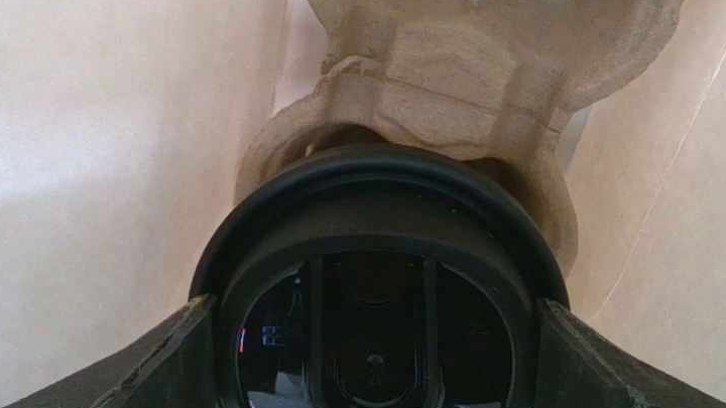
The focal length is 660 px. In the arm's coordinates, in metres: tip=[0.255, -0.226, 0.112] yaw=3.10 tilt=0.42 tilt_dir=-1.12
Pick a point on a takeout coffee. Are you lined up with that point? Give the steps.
Takeout coffee: pixel (377, 358)
Going straight down, the gripper lands at: (379, 319)
Offset right in the image ~ 0.001 m
Offset up in the image ~ -0.003 m
Image right, in the arm's axes = (cos(yaw), sin(yaw)) = (cos(3.10), sin(3.10)) = (-0.999, 0.042)
Image up, in the arm's axes = (-sin(yaw), cos(yaw)) = (-0.042, -0.999)
Move = offset right * image right + offset up * image up = 0.001 * (-0.999, 0.042) + (-0.003) * (-0.042, -0.999) = (-0.001, 0.003) m
Target = tip + move = (0.255, -0.226) + (-0.001, 0.003) = (0.254, -0.223) m
Length of the move = sqrt((-0.001)**2 + 0.003**2) = 0.003 m
Lined up (within 0.02 m)? 0.003 < 0.02, so yes
